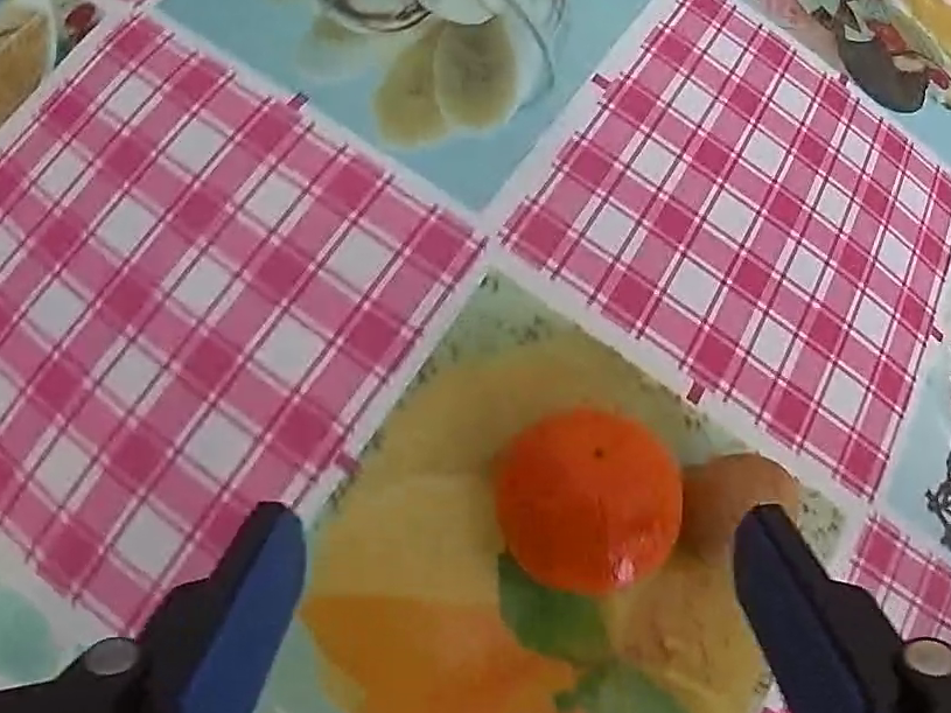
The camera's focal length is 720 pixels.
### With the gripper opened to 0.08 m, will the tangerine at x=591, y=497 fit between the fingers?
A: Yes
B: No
A

